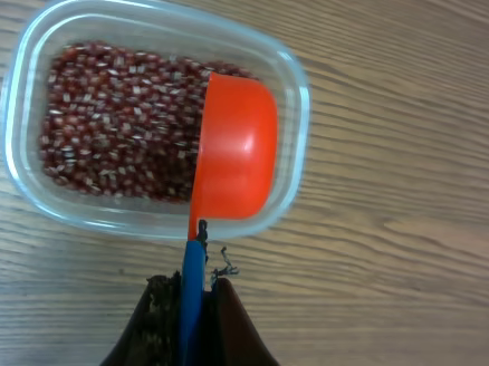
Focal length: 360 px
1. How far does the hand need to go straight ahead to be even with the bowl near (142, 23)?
About 5.1 inches.
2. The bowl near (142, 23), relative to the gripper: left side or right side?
Left.
